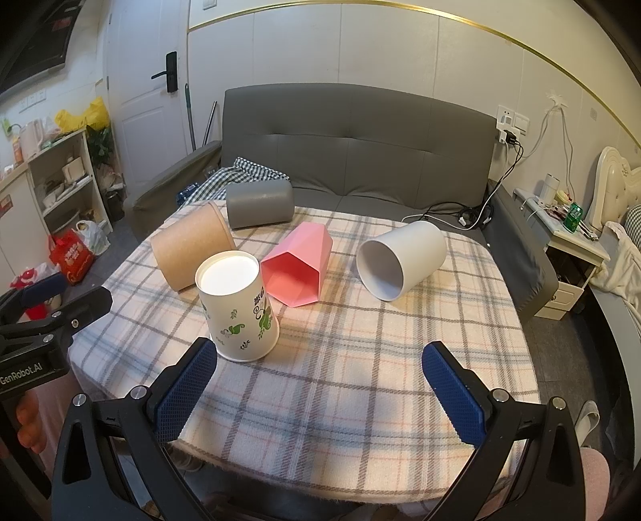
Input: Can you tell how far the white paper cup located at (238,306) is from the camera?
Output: Close to 17.3 centimetres.
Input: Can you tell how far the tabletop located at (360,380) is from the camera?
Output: Close to 20.0 centimetres.
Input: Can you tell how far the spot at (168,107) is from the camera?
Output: Close to 98.5 centimetres.
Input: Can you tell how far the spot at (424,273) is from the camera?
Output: Close to 25.9 centimetres.
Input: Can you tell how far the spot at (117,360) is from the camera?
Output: Close to 18.4 centimetres.
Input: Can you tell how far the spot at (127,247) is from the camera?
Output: Close to 118.0 centimetres.
